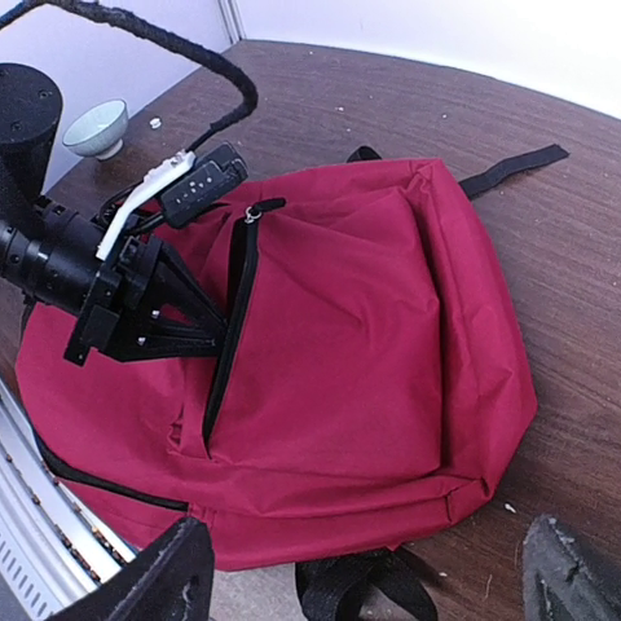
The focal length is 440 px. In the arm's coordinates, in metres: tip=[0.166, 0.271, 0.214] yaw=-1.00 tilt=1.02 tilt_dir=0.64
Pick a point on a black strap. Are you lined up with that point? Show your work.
Black strap: pixel (333, 585)
Going straight down, the gripper lands at: (402, 561)
Offset right in the image ≈ -0.039 m
Offset up in the image ≈ -0.014 m
Image right, in the arm's axes = (cos(yaw), sin(yaw)) = (cos(-1.00), sin(-1.00)) = (0.540, -0.841)
Image up, in the arm's axes = (-sin(yaw), cos(yaw)) = (0.841, 0.540)
Move = offset right × image right + offset up × image up = -0.039 × (0.540, -0.841) + (-0.014) × (0.841, 0.540) = (-0.033, 0.025) m
Goal = tip + move = (0.166, 0.271) + (-0.033, 0.025) = (0.133, 0.296) m
Distance to move = √((-0.033)² + 0.025²) = 0.041 m
Lined up (within 0.02 m)? 0.041 ≥ 0.02, so no
